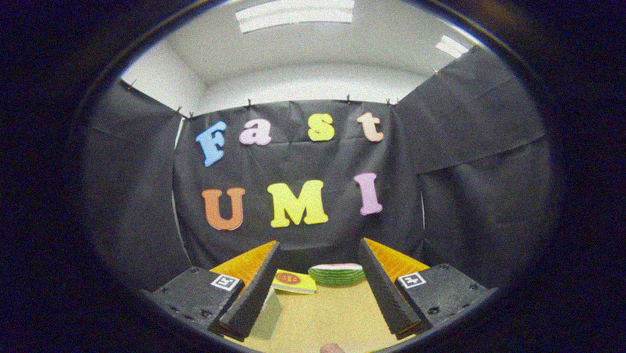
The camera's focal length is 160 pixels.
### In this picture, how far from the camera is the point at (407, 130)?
115.3 cm

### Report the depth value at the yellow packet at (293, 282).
64.6 cm

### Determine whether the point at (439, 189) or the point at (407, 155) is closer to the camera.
the point at (439, 189)

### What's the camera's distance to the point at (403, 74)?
183.1 cm

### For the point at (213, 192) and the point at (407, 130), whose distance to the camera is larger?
the point at (407, 130)

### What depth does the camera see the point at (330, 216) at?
101.4 cm

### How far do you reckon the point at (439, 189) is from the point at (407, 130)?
62.8 cm

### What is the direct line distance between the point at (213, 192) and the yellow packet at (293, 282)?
87.1 cm

